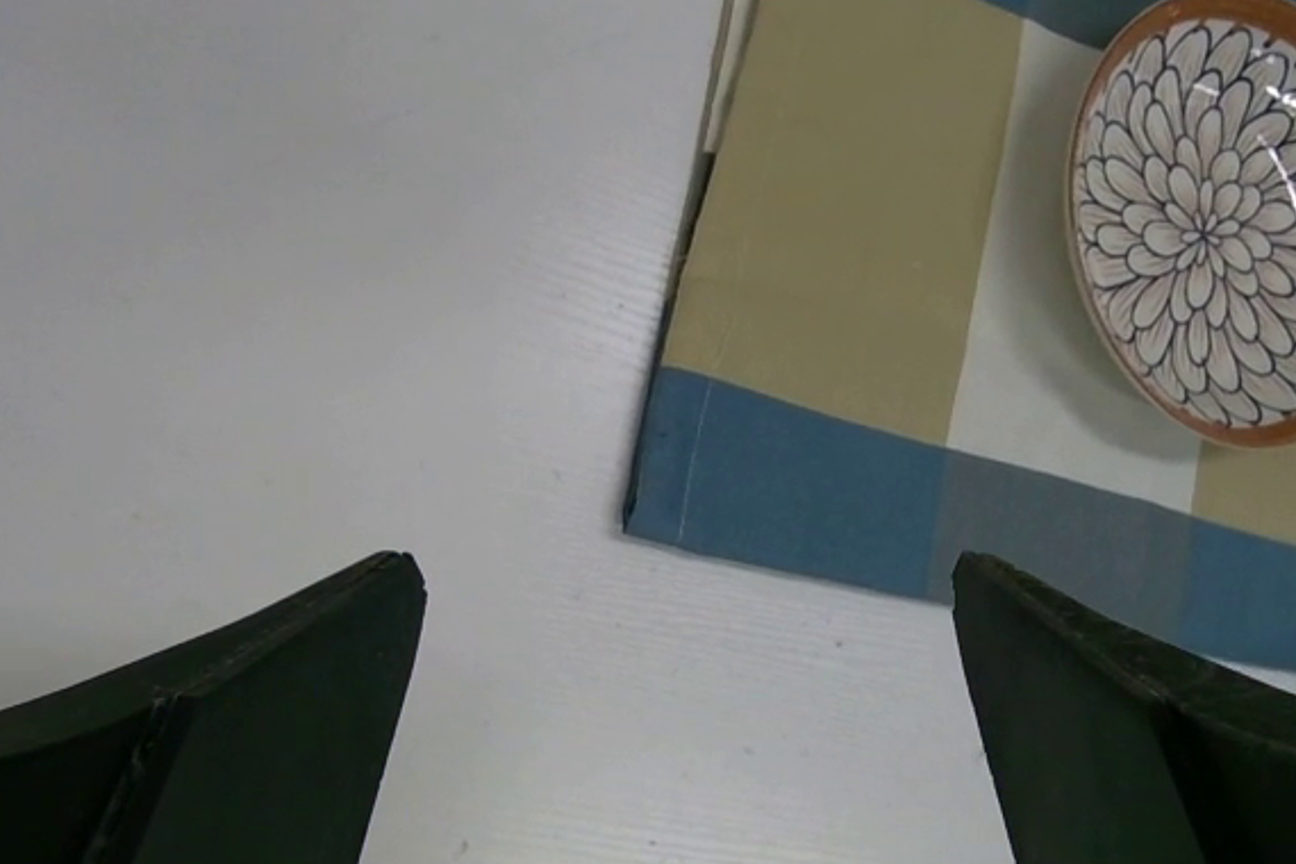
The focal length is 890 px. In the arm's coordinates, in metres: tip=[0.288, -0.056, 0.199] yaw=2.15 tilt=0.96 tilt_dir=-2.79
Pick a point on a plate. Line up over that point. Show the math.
Plate: at (1242, 239)
Where the gripper would land: (544, 537)
Error right in the image: about 0.331 m
Error up in the image: about 0.139 m
Image right, in the arm's axes = (cos(yaw), sin(yaw)) = (cos(2.15), sin(2.15)) = (-0.547, 0.837)
Image up, in the arm's axes = (-sin(yaw), cos(yaw)) = (-0.837, -0.547)
Move = error right * image right + error up * image up = 0.331 * (-0.547, 0.837) + 0.139 * (-0.837, -0.547) = (-0.297, 0.201) m
Goal = tip + move = (0.288, -0.056) + (-0.297, 0.201) = (-0.009, 0.145) m
Length of the move = sqrt((-0.297)^2 + 0.201^2) = 0.359 m
Lined up to begin with (within 0.02 m)? 0.359 >= 0.02, so no
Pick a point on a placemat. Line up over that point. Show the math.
Placemat: at (887, 394)
Where the gripper would land: (544, 537)
Error right in the image: about 0.140 m
Error up in the image: about 0.058 m
Image right, in the arm's axes = (cos(yaw), sin(yaw)) = (cos(2.15), sin(2.15)) = (-0.547, 0.837)
Image up, in the arm's axes = (-sin(yaw), cos(yaw)) = (-0.837, -0.547)
Move = error right * image right + error up * image up = 0.140 * (-0.547, 0.837) + 0.058 * (-0.837, -0.547) = (-0.125, 0.085) m
Goal = tip + move = (0.288, -0.056) + (-0.125, 0.085) = (0.163, 0.029) m
Length of the move = sqrt((-0.125)^2 + 0.085^2) = 0.151 m
Lined up to begin with (within 0.02 m)? 0.151 >= 0.02, so no
